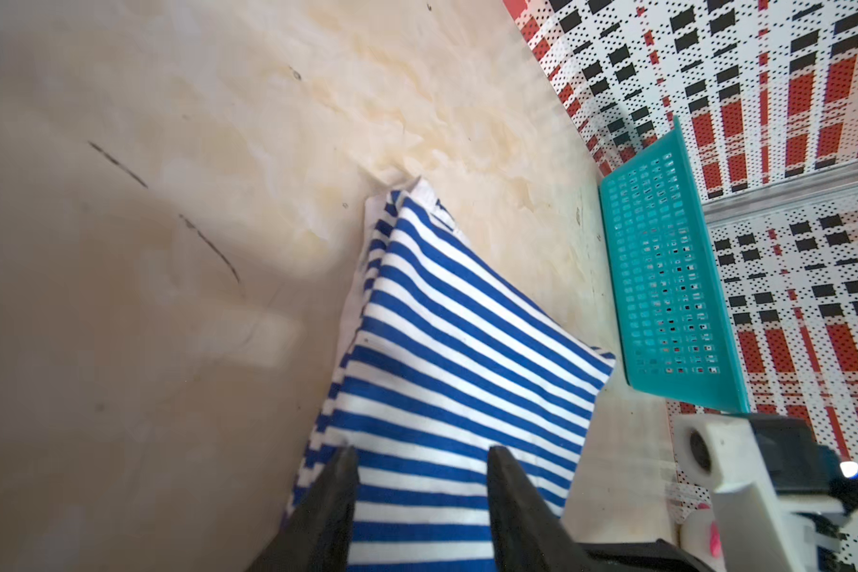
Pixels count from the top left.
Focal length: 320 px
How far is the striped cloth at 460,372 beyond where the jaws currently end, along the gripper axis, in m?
approximately 0.051 metres
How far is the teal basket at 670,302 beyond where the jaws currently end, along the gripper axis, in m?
approximately 0.260 metres
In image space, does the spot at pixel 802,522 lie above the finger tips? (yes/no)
no
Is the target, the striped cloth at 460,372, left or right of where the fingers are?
right
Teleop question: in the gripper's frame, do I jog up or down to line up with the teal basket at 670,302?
down
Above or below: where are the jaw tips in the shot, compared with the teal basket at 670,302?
below
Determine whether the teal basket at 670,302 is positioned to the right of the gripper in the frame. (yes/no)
yes
